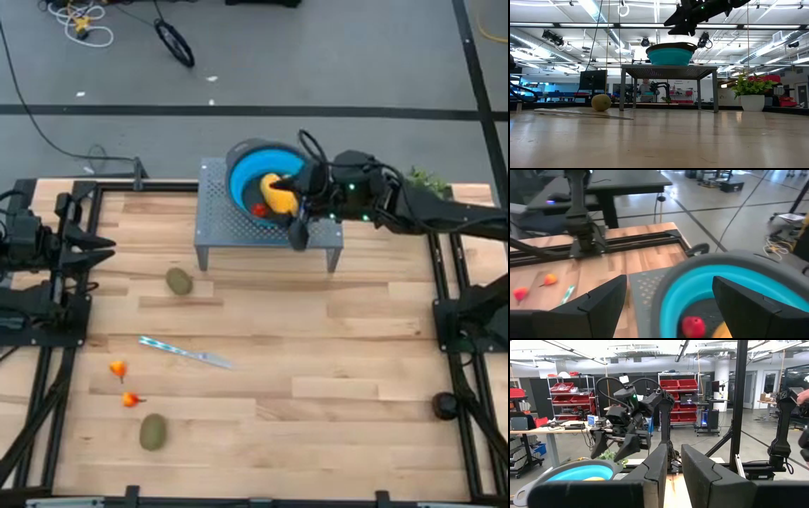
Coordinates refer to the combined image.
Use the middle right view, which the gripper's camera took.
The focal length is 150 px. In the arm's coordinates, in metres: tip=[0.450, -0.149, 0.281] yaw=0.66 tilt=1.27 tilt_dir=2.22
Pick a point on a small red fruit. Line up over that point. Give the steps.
Small red fruit: pixel (692, 324)
Spot straight below the gripper: (667, 328)
Offset right in the picture: about 0.037 m
Offset up in the picture: about 0.025 m
Picture right, in the arm's axes = (cos(yaw), sin(yaw)) = (cos(0.66), sin(0.66)) = (0.790, 0.613)
Picture up, in the arm's axes = (-sin(yaw), cos(yaw)) = (-0.613, 0.790)
Move = offset right * picture right + offset up * picture up = 0.037 * (0.790, 0.613) + 0.025 * (-0.613, 0.790) = (0.014, 0.042) m
Target = tip + move = (0.450, -0.149) + (0.014, 0.042) = (0.464, -0.107) m
Distance to move = sqrt(0.014^2 + 0.042^2) = 0.044 m
Already lined up (within 0.02 m)? 0.044 >= 0.02, so no
